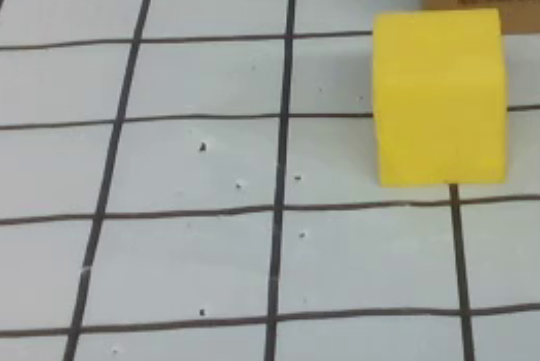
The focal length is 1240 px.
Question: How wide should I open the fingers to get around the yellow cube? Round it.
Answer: approx. 4 cm

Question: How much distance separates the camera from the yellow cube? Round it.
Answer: approx. 35 cm

